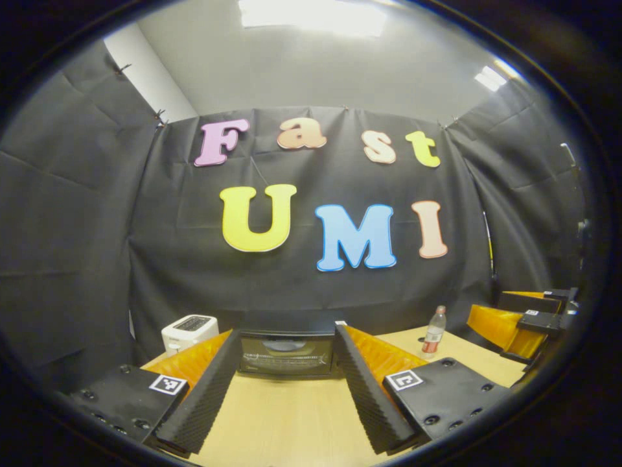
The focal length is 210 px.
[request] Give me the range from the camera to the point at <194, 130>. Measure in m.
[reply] Approximately 0.967 metres
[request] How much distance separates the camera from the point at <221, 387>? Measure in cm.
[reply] Approximately 7.7 centimetres
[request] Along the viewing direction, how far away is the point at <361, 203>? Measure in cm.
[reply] Approximately 94.6 centimetres
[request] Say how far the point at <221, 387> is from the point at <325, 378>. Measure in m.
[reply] Approximately 0.602 metres
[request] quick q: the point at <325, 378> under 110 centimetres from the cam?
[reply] Yes
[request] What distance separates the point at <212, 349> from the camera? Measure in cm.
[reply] Approximately 10.3 centimetres
